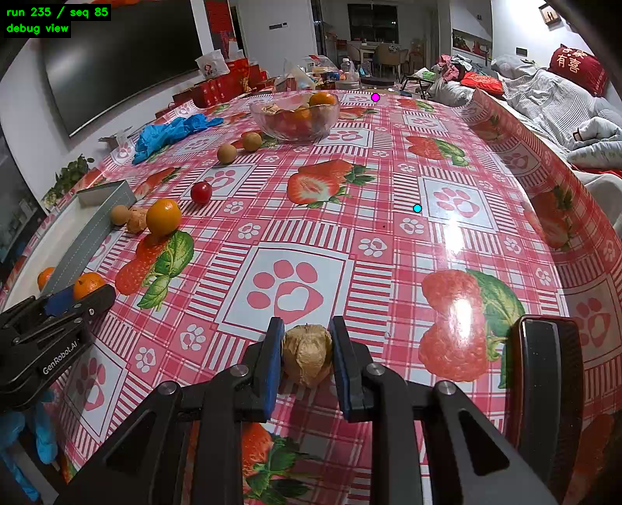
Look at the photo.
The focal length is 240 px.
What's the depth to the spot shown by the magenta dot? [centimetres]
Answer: approx. 42.8 cm
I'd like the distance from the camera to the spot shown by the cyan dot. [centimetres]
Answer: approx. 18.5 cm
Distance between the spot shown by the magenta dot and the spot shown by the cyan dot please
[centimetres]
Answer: approx. 41.9 cm
